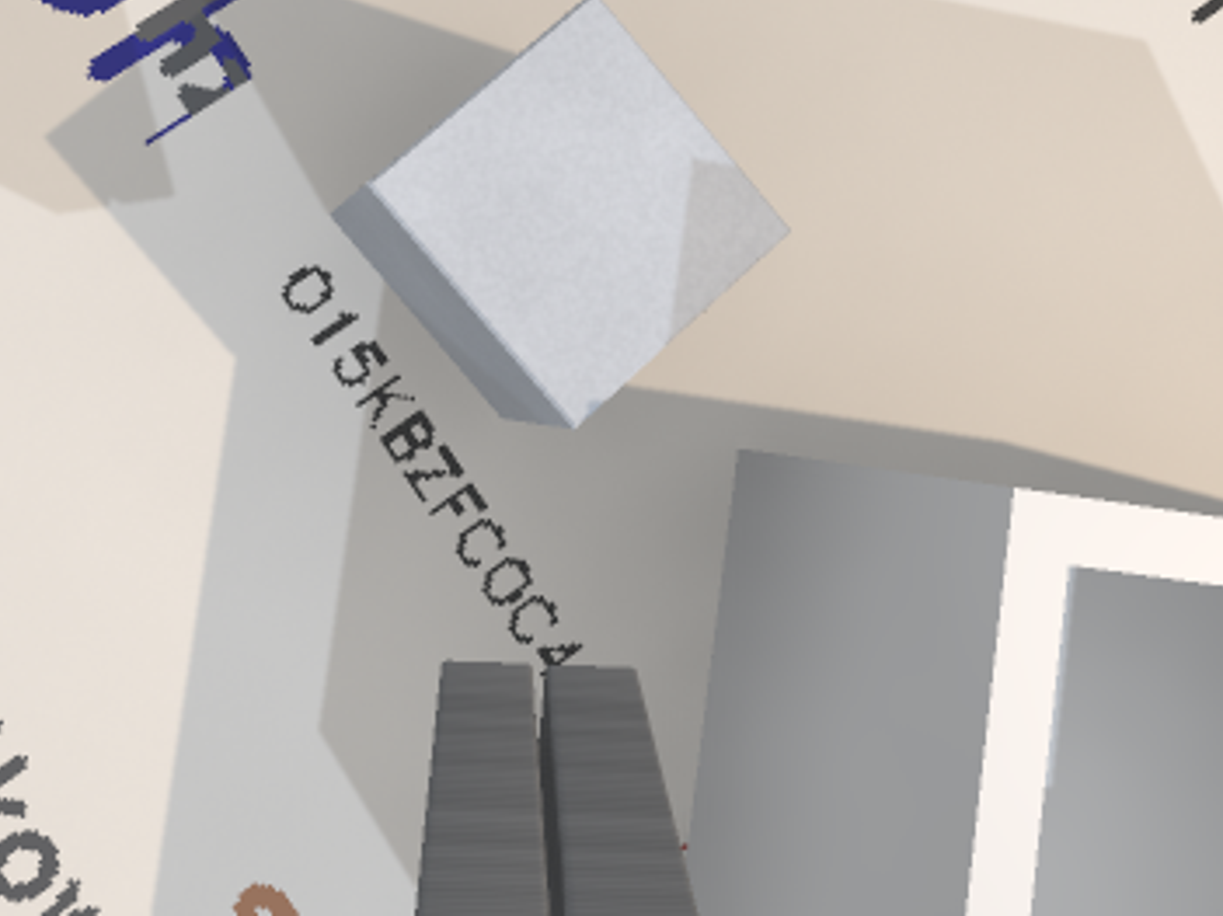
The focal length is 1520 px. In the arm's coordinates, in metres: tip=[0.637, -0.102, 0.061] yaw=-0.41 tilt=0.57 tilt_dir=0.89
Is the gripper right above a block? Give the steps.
Block: pixel (562, 221)
Where the gripper would land: (407, 628)
Offset right in the image ≈ 0.008 m
Offset up in the image ≈ 0.044 m
Image right, in the arm's axes = (cos(yaw), sin(yaw)) = (cos(-0.41), sin(-0.41)) = (0.917, -0.399)
Image up, in the arm's axes = (-sin(yaw), cos(yaw)) = (0.399, 0.917)
Move = offset right * image right + offset up * image up = 0.008 * (0.917, -0.399) + 0.044 * (0.399, 0.917) = (0.025, 0.037) m
Goal = tip + move = (0.637, -0.102) + (0.025, 0.037) = (0.662, -0.065) m
Length of the move = sqrt(0.025^2 + 0.037^2) = 0.045 m
Lined up (within 0.02 m)? 0.045 >= 0.02, so no
